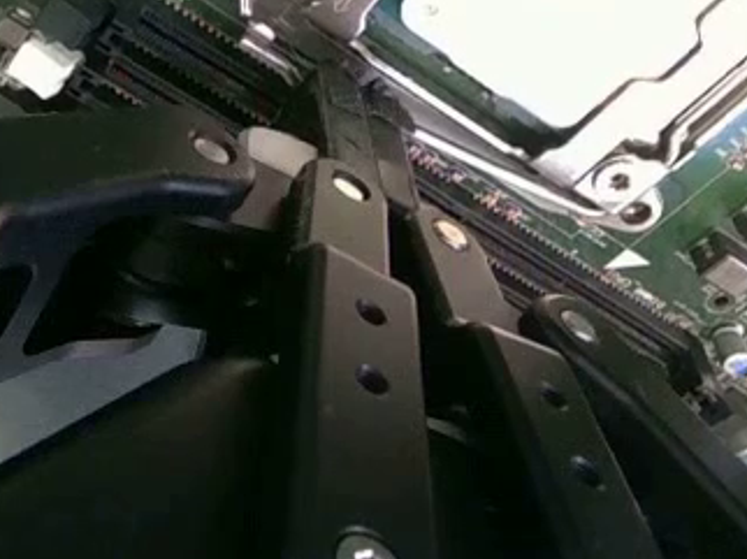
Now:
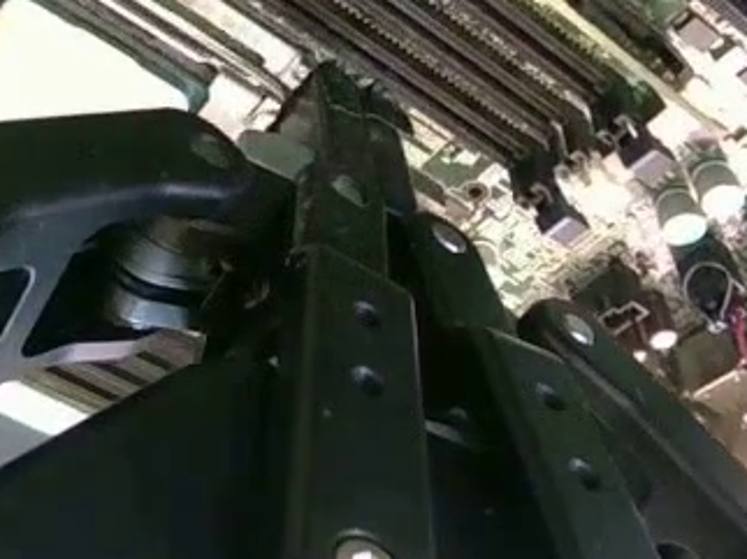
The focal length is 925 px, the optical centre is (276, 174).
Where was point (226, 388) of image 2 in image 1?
on the gripper
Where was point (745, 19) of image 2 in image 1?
out of view
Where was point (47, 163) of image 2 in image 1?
on the gripper
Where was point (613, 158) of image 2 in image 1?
out of view
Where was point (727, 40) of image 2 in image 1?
out of view
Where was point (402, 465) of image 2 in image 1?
on the gripper
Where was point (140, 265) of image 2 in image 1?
moved
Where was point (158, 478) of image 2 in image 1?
on the gripper
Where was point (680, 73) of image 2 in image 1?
out of view
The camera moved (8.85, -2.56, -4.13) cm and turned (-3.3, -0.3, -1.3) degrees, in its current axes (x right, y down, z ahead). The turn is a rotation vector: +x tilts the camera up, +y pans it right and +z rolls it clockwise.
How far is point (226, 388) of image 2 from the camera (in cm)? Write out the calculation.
Same point in image 1: it moves with the camera, so can't triangulate
Depth ~ 8.2 cm
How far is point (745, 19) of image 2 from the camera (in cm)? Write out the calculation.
Same point in image 1: out of view, so can't triangulate
Depth ~ 14.9 cm
